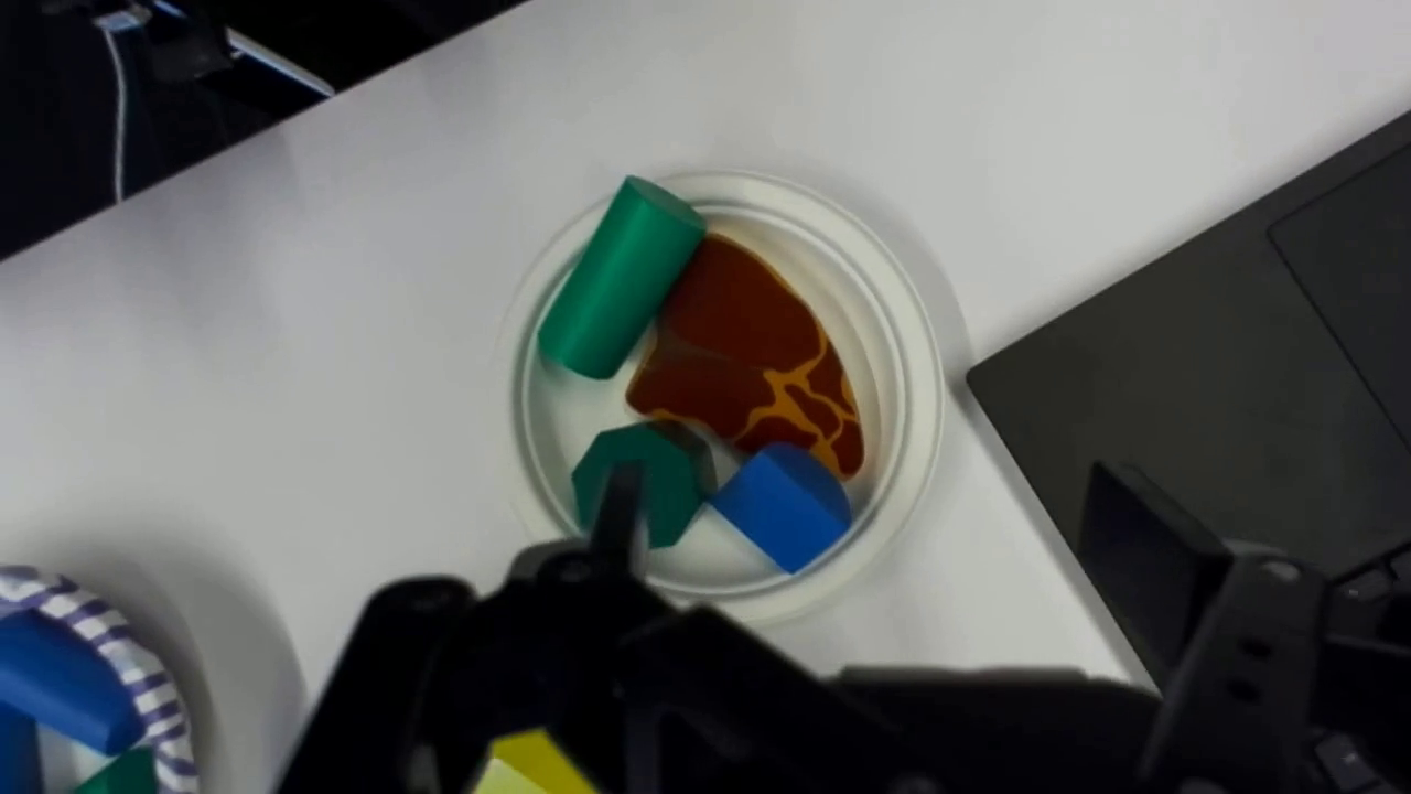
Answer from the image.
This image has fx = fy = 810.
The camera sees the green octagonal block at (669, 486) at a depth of 0.240 m.
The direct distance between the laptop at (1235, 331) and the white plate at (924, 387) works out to 0.093 m.
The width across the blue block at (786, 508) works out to 0.037 m.
